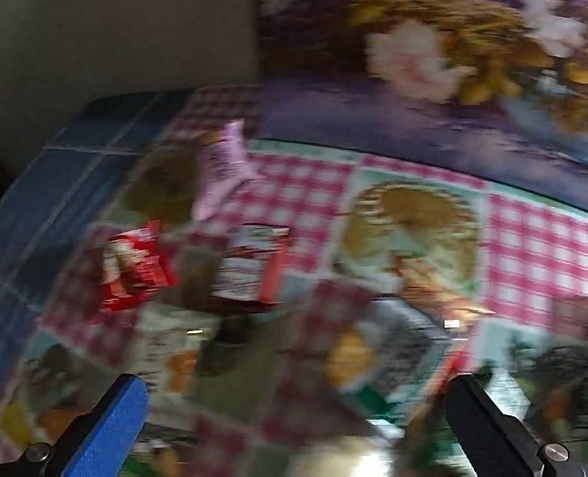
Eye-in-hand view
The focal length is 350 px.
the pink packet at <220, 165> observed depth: 303 mm
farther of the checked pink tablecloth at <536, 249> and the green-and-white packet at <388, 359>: the checked pink tablecloth
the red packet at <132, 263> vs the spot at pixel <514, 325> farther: the red packet at <132, 263>
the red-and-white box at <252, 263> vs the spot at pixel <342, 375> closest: the spot at pixel <342, 375>
